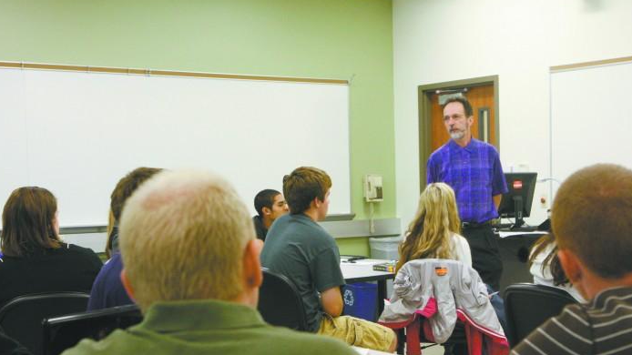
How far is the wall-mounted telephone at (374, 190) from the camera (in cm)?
834.4
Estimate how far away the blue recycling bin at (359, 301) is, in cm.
553.5
